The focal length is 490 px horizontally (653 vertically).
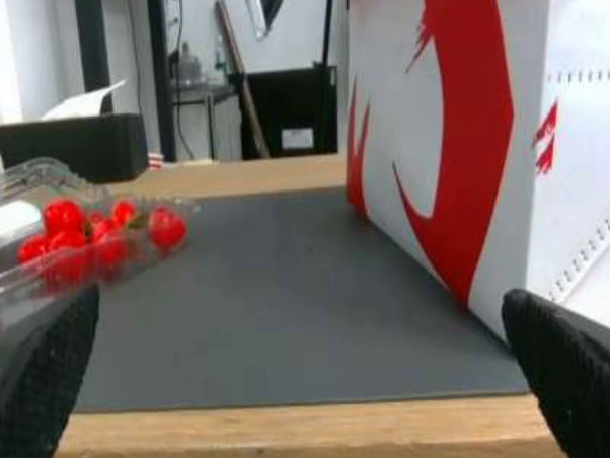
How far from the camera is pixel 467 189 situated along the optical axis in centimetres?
27.3

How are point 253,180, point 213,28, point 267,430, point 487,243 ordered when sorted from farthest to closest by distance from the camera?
point 213,28
point 253,180
point 487,243
point 267,430

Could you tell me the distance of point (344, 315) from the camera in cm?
29.9

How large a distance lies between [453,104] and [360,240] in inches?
6.23

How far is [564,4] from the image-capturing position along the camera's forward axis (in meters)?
0.21

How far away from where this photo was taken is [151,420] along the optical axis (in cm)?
21.9

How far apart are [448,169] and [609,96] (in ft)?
0.27

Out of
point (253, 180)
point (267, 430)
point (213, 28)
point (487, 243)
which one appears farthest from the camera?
point (213, 28)

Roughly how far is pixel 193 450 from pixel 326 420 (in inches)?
2.32

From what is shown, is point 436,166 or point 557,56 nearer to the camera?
point 557,56

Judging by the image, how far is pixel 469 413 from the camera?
213 mm

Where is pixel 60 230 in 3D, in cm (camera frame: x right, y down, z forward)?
(-19.7, 0.1, 38.0)

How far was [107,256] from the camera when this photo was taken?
0.35 meters

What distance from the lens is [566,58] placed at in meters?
0.22

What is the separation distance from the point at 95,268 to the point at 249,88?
2.50m

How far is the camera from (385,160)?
37.3 centimetres

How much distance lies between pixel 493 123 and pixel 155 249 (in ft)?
0.87

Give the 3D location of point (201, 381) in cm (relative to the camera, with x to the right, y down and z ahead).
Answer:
(-5.3, 5.9, 24.4)

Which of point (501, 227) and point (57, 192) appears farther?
point (57, 192)

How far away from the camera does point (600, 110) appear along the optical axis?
227mm

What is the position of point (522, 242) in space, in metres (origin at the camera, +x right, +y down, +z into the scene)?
(0.100, 0.005, 0.237)

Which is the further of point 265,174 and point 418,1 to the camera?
point 265,174

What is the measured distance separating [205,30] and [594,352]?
2803mm
